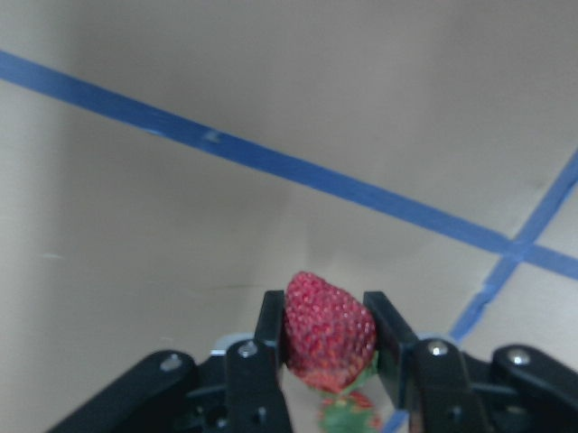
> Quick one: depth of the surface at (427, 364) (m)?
~0.103m
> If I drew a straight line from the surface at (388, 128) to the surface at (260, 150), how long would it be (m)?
~0.050m
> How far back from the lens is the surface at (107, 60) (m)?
~0.149m
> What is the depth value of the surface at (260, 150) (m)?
~0.165m
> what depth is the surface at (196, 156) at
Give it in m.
~0.165m
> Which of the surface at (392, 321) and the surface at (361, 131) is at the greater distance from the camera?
The surface at (361, 131)
